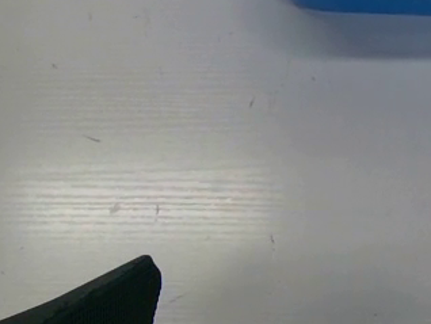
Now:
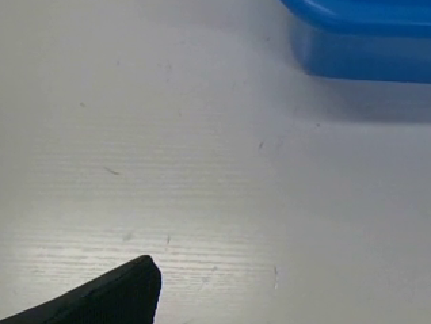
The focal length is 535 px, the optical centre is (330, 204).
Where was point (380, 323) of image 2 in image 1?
[384, 288]
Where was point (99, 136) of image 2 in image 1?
[75, 100]
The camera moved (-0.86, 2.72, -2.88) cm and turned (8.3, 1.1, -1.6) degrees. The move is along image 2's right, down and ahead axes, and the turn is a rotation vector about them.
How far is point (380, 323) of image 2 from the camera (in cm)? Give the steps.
Match in image 1: (384, 288)
Lens distortion: small
Corrected for the turn = (384, 288) rotated by (-8.3, -1.1, 1.6) degrees = (372, 371)
Parallax in y = 371 − 323 = 48 px
Pixels from centre = 371 − 204 = 167 px
Depth = (focal length × move down − pixels from centre × move ahead) / parallax = (535 × 2.72 − 167 × (-2.88)) / 48 = (1455.2 − (-480.96)) / 48 = 1936.16 / 48 = 40.3 cm
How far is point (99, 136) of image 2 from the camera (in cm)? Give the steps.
Match in image 1: (75, 100)
Lens distortion: small
Corrected for the turn = (75, 100) rotated by (-8.3, -1.1, 1.6) degrees = (69, 171)
Parallax in y = 171 − 136 = 35 px
Pixels from centre = 171 − 204 = -33 px
Depth = (focal length × move down − pixels from centre × move ahead) / parallax = (535 × 2.72 − (-33) × (-2.88)) / 35 = (1455.2 − 95.04) / 35 = 1360.16 / 35 = 38.9 cm
